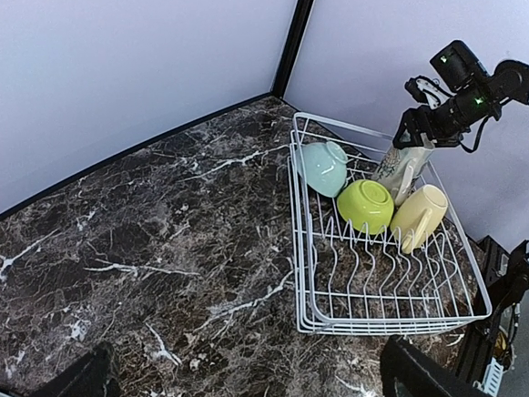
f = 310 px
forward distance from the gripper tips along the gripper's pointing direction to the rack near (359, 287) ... 0.311 meters
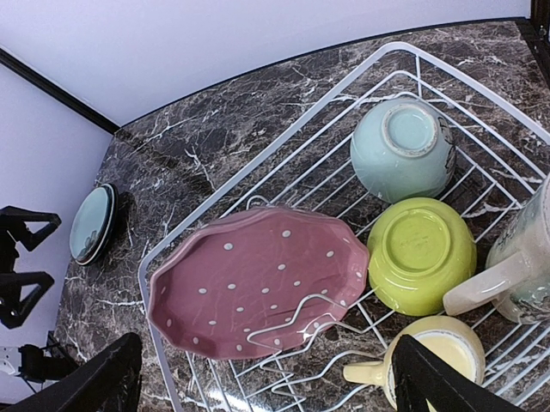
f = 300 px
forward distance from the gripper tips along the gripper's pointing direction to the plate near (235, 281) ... 0.122 meters
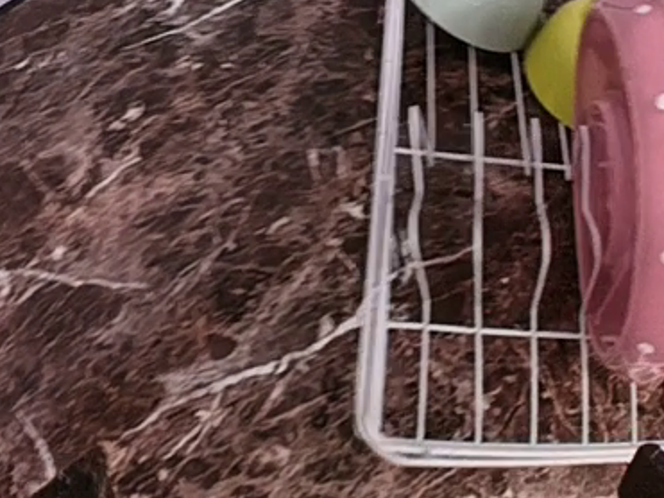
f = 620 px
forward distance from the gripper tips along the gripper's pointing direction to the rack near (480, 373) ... 0.182 meters
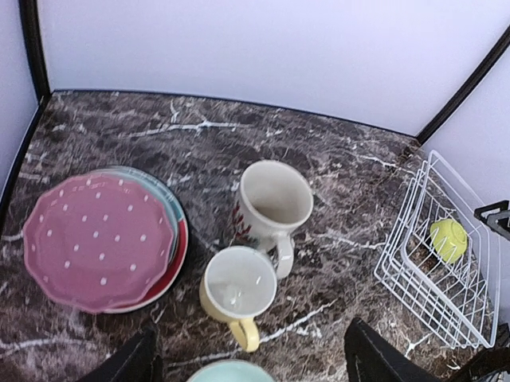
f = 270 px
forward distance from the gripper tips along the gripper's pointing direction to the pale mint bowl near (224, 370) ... 0.095 meters
